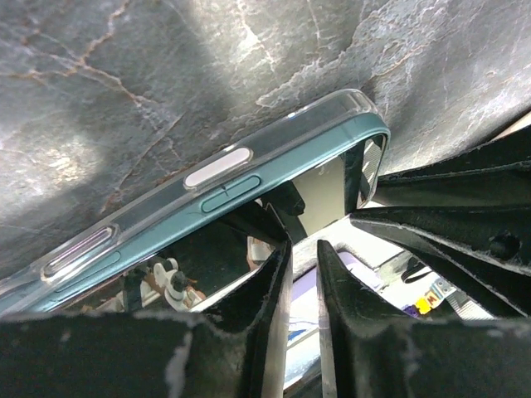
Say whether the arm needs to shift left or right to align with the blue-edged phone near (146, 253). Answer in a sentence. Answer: The lateral correction needed for the blue-edged phone near (146, 253) is to the left.
